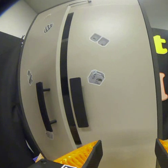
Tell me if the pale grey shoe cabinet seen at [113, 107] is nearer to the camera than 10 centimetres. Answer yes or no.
no
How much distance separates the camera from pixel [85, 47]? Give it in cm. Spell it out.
thirty centimetres
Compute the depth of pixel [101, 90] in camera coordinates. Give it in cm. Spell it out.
twenty-eight centimetres
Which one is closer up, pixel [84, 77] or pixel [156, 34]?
pixel [84, 77]
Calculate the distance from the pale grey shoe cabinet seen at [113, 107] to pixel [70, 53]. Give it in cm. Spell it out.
twenty-one centimetres
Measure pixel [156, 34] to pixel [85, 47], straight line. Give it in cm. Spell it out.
one hundred eight centimetres
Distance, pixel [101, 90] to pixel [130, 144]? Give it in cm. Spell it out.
twenty-one centimetres
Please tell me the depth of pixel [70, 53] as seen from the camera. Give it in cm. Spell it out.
thirty-one centimetres
